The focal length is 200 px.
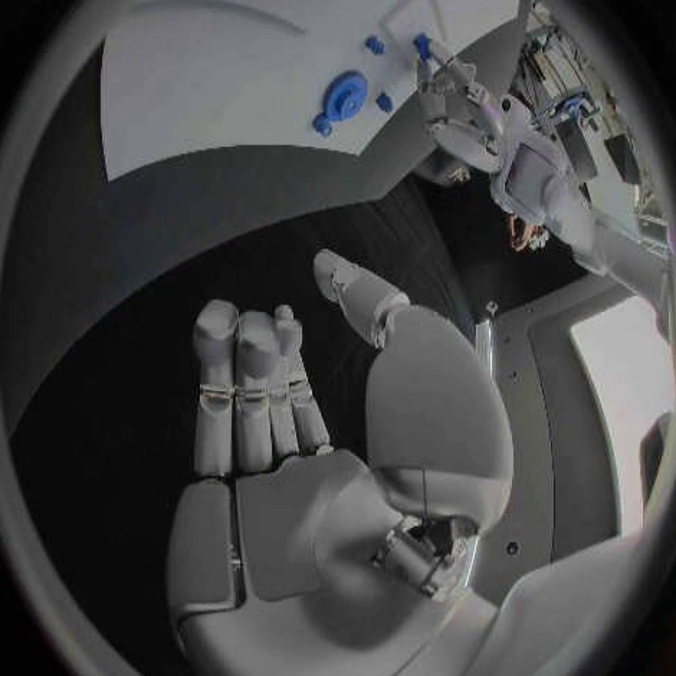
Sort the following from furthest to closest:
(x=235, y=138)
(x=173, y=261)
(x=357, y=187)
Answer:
1. (x=357, y=187)
2. (x=173, y=261)
3. (x=235, y=138)

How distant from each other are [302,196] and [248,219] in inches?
4.84

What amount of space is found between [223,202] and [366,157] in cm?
31.5

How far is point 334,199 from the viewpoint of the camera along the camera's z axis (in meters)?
0.465

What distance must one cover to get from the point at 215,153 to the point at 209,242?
5.67 inches

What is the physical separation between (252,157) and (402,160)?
0.503m

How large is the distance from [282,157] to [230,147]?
88 millimetres

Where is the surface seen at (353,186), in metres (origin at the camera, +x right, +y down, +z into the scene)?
(0.042, -0.329, 0.465)

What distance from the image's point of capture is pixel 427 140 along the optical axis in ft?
1.409

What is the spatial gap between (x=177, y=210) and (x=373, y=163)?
17.15 inches

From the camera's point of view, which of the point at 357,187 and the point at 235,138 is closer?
the point at 235,138

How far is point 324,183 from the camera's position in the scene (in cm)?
36.0

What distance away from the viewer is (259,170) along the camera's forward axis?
208mm

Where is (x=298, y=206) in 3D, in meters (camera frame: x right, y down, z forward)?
(-0.083, -0.226, 0.374)

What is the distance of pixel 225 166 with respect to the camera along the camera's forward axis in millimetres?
162

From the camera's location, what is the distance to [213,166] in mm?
150

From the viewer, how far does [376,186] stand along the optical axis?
57.3 cm

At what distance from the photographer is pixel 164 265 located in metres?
0.202

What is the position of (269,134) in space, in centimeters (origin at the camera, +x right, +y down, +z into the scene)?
(-7.5, -18.3, 16.3)

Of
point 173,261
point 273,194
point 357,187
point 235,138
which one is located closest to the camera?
point 235,138

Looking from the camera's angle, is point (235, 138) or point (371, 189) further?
point (371, 189)

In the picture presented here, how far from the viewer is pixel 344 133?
239 millimetres

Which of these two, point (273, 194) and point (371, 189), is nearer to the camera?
point (273, 194)
